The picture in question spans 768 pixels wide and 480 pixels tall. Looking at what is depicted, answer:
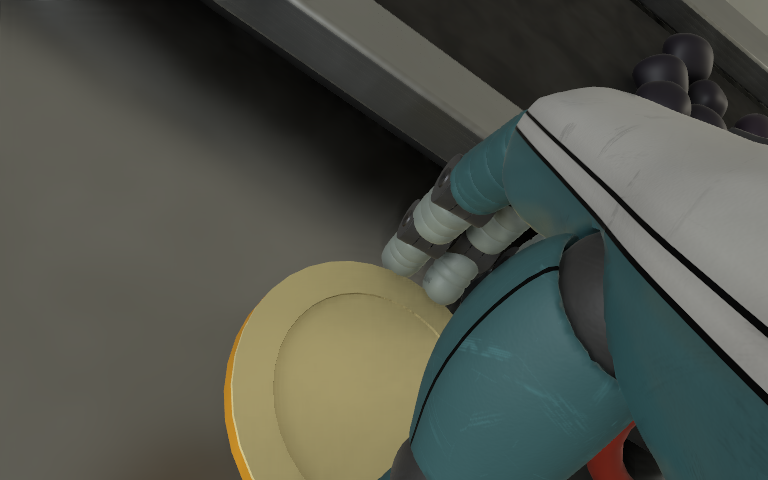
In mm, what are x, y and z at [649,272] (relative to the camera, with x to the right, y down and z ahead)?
(30, 4, 73)

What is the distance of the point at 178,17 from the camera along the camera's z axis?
1.278ft

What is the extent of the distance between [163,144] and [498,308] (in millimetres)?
285

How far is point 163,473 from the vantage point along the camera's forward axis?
0.844ft

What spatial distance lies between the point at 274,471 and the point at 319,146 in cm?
26.6

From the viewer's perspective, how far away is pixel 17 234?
0.28 m

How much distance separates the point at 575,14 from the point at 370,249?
1.245 feet

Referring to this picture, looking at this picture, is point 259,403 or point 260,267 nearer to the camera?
point 259,403

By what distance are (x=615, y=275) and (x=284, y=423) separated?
4.38 inches

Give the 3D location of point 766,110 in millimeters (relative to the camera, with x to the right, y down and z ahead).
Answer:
(506, -171, 849)

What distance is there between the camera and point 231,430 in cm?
16.0

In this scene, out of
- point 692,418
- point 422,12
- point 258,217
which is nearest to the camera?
point 692,418

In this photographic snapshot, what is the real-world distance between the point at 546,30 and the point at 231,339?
1.348ft

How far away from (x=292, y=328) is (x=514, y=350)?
10.2cm

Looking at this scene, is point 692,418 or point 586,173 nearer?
point 692,418

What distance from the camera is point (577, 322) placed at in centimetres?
8.7

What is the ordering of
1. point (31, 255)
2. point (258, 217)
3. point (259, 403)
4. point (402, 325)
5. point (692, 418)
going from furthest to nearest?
point (258, 217) > point (31, 255) > point (402, 325) > point (259, 403) > point (692, 418)

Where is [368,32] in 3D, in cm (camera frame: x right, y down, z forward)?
(-0.9, -11.7, 36.1)

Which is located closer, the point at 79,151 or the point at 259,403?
the point at 259,403

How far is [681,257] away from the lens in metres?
0.07

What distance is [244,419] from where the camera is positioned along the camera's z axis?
0.16m

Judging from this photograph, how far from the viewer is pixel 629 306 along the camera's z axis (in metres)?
0.07

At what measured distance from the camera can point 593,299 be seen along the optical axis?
0.279 ft
